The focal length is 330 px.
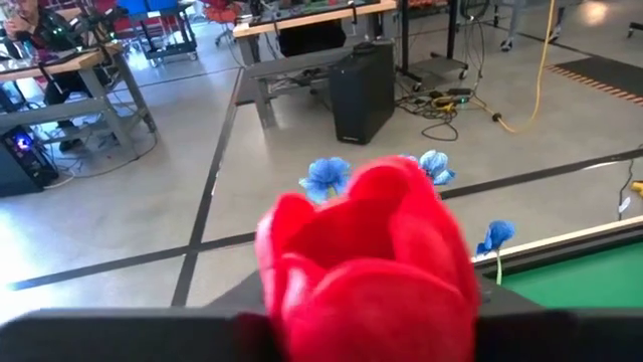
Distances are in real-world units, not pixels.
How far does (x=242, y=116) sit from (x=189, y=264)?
71.93 inches

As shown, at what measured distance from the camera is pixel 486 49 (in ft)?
11.71

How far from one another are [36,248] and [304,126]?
78.07 inches

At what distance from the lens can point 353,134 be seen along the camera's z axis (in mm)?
2356

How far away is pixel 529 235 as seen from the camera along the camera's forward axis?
1510 mm

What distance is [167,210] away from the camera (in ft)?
6.83

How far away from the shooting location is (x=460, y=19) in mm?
3424

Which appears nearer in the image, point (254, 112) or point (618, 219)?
point (618, 219)

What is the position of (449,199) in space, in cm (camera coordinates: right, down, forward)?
(68.9, 8.6, 178.6)

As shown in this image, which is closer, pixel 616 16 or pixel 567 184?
pixel 567 184

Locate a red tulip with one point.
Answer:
(372, 262)

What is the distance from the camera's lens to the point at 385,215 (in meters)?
0.08

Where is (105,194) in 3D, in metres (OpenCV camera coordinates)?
(-1.582, 0.077, 2.336)

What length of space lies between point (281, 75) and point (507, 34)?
9.492 ft

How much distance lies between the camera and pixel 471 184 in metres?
1.86

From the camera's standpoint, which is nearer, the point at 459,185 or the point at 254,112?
the point at 459,185

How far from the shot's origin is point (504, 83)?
2.85 metres

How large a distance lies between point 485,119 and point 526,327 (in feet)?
8.85
